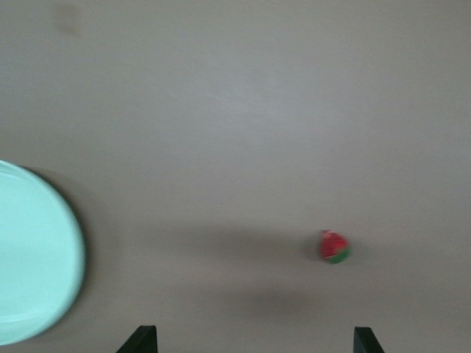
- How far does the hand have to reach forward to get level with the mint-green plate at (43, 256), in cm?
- 19.1cm forward.
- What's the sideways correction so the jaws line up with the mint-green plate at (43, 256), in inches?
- About 9.5in left, I think.
